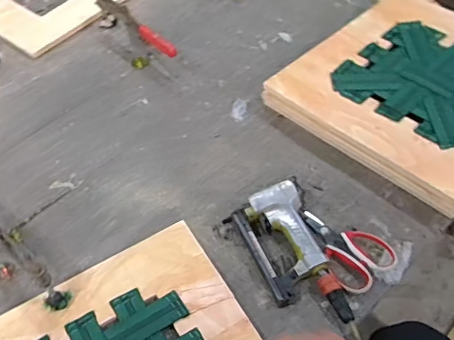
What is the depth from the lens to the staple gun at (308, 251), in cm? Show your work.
Edge pixels: (283, 180), (345, 323)
Real span parallel to the image plane ~ 24.4 cm
Apparent span = sqrt((345 - 283)**2 + (323 - 180)**2) = 156 px
Focal length ~ 480 px
Distance from the camera = focal length * real span / apparent span = 480 * 24.4 / 156 = 75.1 cm
